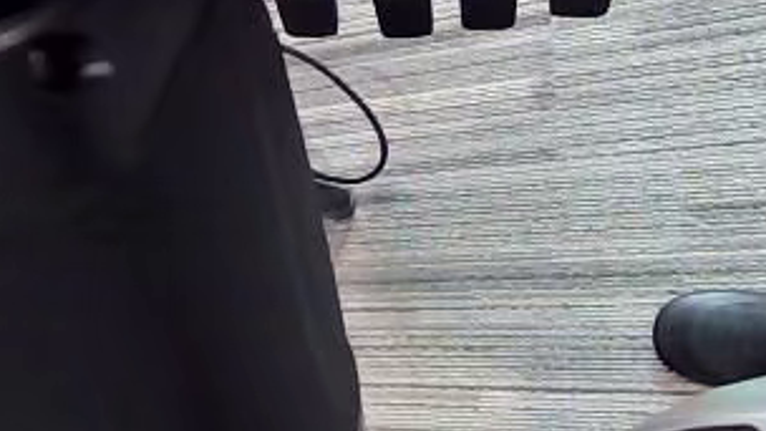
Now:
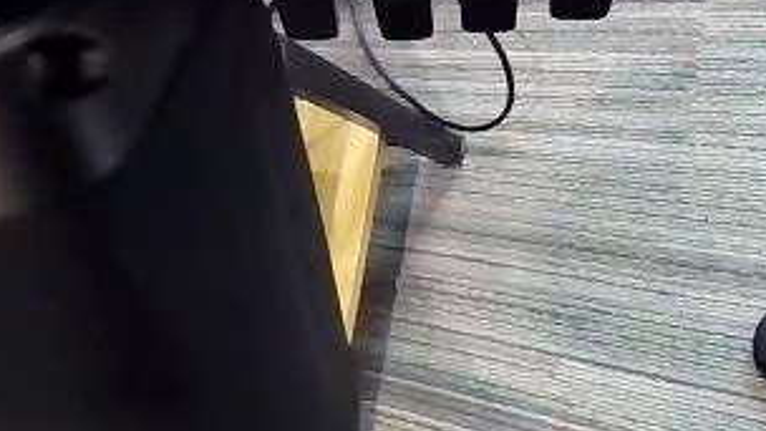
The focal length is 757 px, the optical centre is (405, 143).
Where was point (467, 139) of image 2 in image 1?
[355, 191]
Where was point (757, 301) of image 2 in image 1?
[649, 298]
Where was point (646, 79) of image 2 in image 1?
[511, 104]
